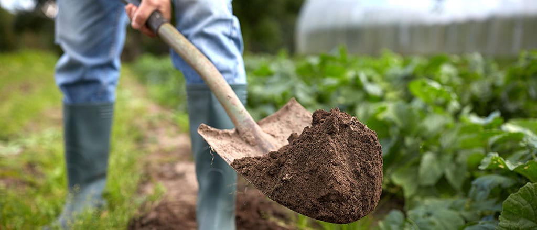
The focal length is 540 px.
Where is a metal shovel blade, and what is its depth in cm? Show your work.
Location: (267, 124)
Endpoints: (211, 147), (310, 115)
Apparent size = √((310 - 211)² + (147 - 115)²) = 104 px
Real size ≈ 18.0 cm
Distance from the camera = focal length × real size / apparent size = 540 × 18.0 / 104 = 93.5 cm
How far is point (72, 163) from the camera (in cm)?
120.0
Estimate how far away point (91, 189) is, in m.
1.20
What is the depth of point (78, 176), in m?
1.20
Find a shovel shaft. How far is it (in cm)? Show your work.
Location: (216, 86)
Endpoints: (164, 23), (268, 151)
Apparent size = √((268 - 164)² + (151 - 23)²) = 165 px
Real size ≈ 27.4 cm
Distance from the camera = focal length × real size / apparent size = 540 × 27.4 / 165 = 89.7 cm
